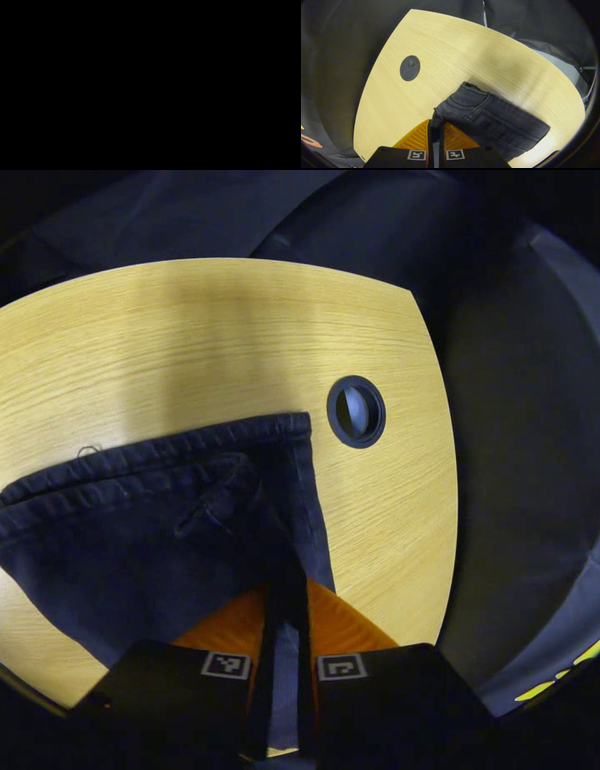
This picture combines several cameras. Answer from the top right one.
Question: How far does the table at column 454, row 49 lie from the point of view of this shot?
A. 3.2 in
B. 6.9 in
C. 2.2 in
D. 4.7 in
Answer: B.

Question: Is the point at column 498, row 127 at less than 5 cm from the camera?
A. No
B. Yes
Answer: A.

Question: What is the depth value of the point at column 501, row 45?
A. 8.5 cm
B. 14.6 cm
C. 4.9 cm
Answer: B.

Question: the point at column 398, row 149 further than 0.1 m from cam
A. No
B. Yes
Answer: A.

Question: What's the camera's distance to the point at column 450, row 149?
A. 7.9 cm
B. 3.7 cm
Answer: A.

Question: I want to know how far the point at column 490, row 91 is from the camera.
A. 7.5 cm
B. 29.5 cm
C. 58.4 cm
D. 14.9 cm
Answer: D.

